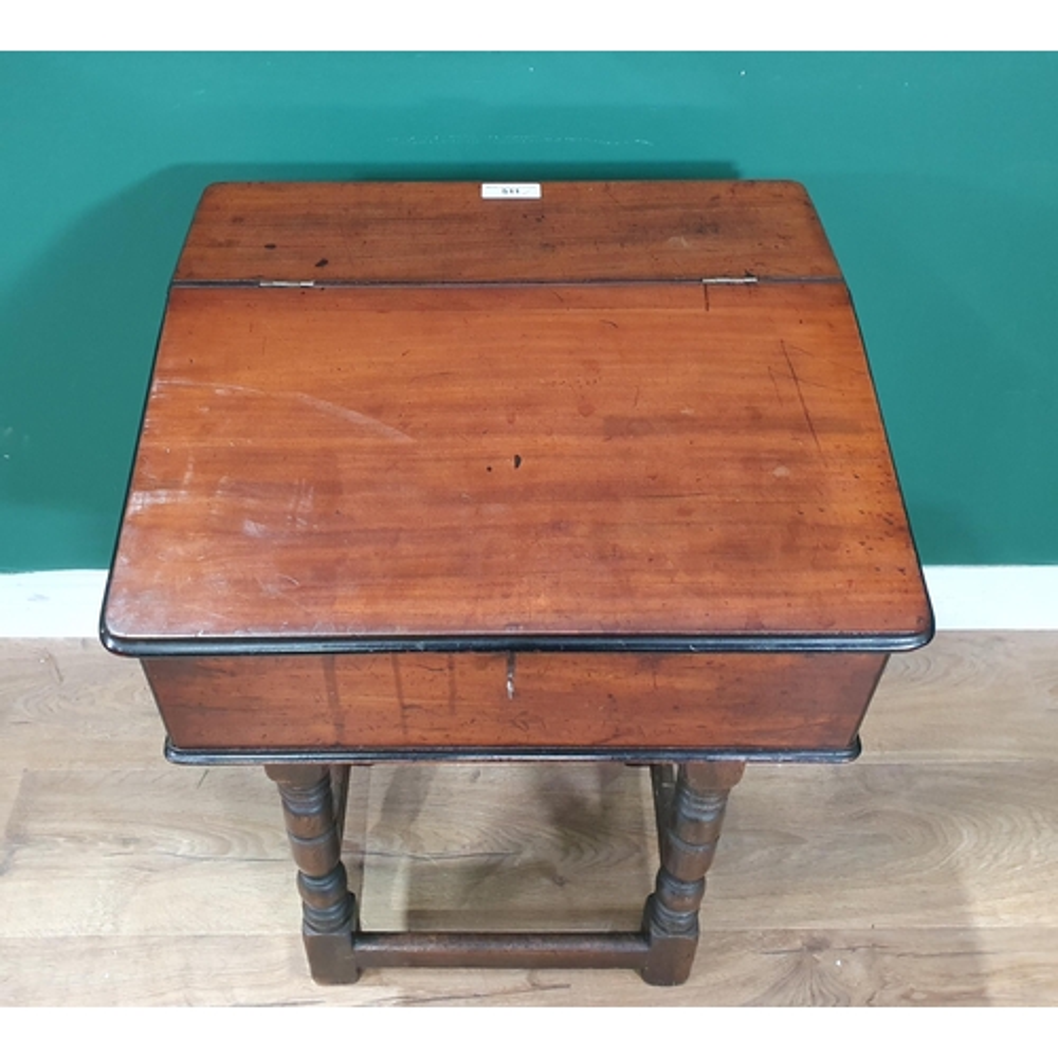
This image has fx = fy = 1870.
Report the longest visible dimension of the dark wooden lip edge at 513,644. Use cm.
56.4 centimetres
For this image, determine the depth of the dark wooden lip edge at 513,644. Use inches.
50.4 inches
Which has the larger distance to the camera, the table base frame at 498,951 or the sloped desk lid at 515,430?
the table base frame
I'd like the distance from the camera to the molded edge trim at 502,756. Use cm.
139.3 centimetres
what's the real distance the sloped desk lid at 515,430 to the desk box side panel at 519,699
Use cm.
19.9 centimetres
